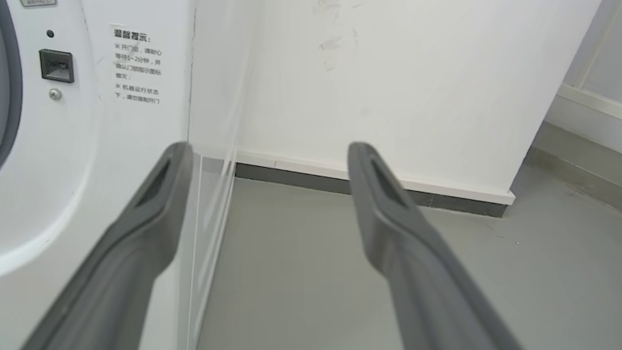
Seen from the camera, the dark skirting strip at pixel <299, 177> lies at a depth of 1.020 m.
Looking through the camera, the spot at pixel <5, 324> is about 0.380 m away.
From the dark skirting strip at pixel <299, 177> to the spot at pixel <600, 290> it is 0.695 m.
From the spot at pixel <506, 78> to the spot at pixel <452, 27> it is 0.170 m.
